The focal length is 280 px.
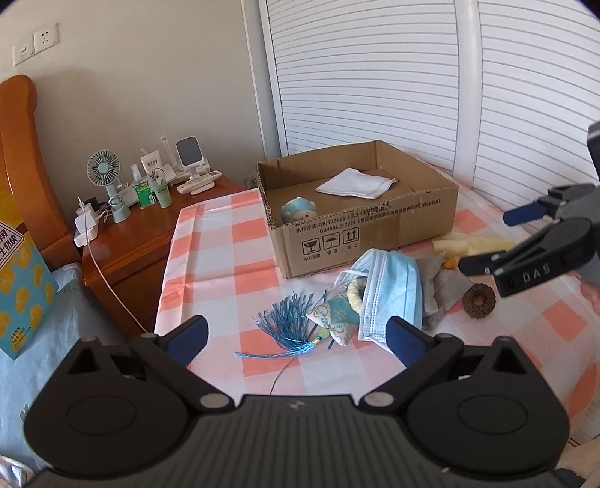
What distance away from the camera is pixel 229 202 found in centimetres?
52.8

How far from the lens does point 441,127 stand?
0.523 m

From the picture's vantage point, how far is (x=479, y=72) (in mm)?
354

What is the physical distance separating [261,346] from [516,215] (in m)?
0.305

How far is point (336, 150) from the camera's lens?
506 millimetres

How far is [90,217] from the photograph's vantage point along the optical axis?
600mm

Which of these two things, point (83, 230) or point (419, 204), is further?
point (83, 230)

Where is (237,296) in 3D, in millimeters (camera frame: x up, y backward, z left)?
(-53, -329, 71)

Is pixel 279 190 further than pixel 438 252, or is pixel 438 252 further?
pixel 279 190

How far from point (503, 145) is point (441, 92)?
18.4 cm

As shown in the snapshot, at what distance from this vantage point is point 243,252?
1.297 ft

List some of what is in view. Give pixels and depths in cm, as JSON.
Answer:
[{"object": "patterned sachet", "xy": [334, 319], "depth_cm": 25.2}, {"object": "brown scrunchie", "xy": [479, 295], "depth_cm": 27.0}, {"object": "blue tassel", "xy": [289, 327], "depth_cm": 28.5}]

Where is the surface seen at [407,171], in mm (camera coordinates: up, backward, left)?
(138, -439, -190)

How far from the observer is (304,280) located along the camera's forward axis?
337 millimetres

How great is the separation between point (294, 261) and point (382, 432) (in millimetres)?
275

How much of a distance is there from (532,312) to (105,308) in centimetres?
80.0

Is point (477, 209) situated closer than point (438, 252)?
No

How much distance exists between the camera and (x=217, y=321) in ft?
0.989
